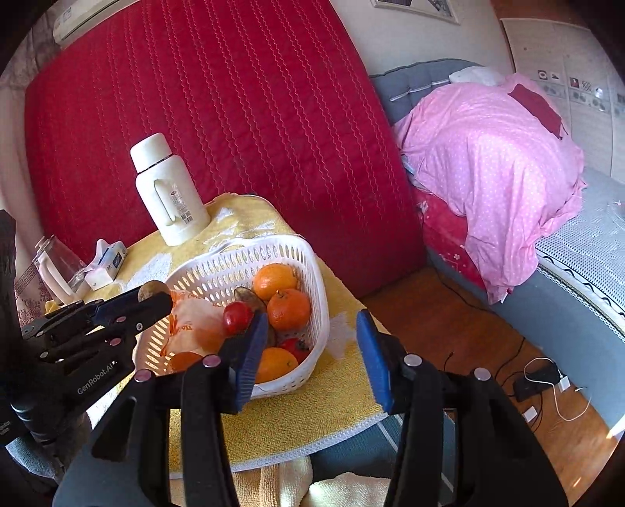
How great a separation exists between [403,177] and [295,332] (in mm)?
1039

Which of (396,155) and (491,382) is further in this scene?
(396,155)

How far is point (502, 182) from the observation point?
1.993 feet

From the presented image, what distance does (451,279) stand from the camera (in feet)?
3.407

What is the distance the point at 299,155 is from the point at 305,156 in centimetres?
2.4

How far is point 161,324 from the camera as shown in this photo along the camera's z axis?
194 mm

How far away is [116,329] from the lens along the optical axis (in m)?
0.098

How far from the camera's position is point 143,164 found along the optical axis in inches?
15.11

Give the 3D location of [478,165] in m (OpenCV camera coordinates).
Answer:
(0.615, -0.327, 0.669)

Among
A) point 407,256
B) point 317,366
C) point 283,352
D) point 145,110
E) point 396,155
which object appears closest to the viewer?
point 283,352

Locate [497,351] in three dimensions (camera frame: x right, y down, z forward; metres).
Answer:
(0.750, 0.383, 0.685)

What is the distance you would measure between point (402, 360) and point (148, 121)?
1.088m

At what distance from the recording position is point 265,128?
0.842 meters

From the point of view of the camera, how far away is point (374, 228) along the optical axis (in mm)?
1057

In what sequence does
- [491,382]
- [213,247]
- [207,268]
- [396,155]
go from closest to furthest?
[491,382] < [207,268] < [213,247] < [396,155]

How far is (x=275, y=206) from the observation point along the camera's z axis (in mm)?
926

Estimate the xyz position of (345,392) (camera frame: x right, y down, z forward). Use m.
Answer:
(0.029, 0.110, 0.170)

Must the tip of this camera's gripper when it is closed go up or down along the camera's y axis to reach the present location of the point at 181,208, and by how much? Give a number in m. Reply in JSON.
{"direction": "up", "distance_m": 0.138}

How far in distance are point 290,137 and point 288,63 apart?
0.361 m

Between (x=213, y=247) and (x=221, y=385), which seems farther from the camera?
(x=213, y=247)

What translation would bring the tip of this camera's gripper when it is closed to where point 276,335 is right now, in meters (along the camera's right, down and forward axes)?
(-0.031, 0.036, 0.080)

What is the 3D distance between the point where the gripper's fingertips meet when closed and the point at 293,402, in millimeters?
93

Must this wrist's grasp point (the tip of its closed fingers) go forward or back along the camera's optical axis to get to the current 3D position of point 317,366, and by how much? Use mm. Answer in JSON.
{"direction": "forward", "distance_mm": 67}

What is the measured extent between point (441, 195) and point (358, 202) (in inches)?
15.67

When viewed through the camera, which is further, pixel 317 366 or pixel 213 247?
pixel 213 247

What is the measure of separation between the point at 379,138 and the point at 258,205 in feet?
2.385

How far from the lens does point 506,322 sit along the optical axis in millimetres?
753
